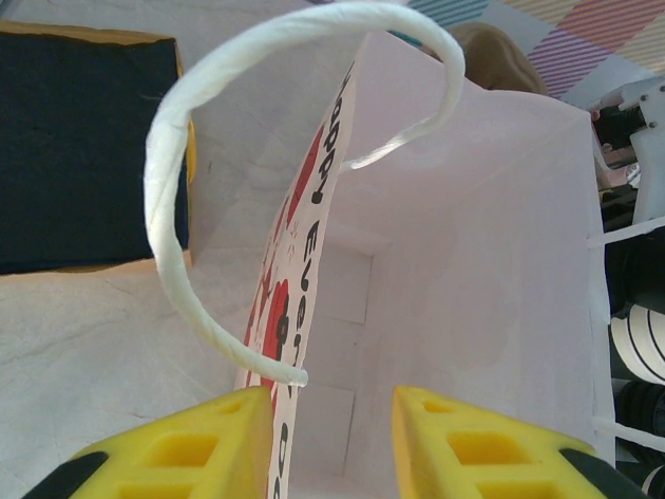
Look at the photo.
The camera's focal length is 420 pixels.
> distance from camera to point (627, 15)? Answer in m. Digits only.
0.48
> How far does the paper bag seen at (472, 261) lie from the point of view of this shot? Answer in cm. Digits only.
25
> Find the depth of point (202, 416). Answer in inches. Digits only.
3
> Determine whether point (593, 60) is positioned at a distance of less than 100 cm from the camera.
yes
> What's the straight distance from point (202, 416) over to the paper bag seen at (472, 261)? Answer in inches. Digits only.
8
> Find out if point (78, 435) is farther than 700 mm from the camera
no
